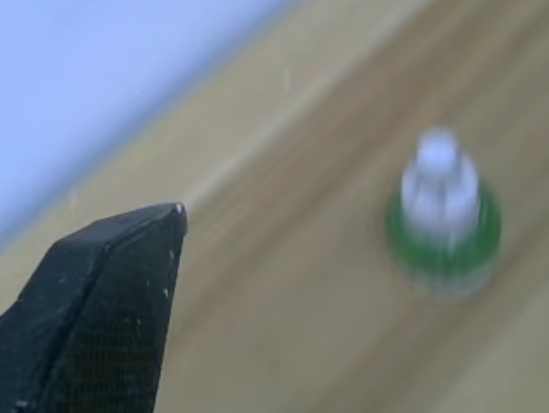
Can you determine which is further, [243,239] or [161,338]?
[243,239]

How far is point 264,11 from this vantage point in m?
0.422

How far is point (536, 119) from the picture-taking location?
32.2cm

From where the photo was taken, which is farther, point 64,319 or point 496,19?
point 496,19

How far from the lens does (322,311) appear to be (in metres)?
0.314

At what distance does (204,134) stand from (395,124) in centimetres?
10.5

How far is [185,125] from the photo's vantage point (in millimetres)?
385

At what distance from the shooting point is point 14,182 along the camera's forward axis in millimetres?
391

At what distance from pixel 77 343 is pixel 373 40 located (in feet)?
1.074

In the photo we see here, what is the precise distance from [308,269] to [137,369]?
9.57 inches

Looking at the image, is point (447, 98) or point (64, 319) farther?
point (447, 98)

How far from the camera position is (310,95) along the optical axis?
36.9cm

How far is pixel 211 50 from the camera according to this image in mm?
426

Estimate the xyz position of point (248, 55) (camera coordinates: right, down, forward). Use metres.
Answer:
(-0.014, -0.086, 0.392)

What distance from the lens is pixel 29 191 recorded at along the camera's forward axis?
403 millimetres

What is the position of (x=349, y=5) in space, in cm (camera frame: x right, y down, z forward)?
(4.3, -11.5, 38.6)

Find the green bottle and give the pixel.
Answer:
(443, 218)

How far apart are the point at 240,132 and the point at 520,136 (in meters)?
0.147
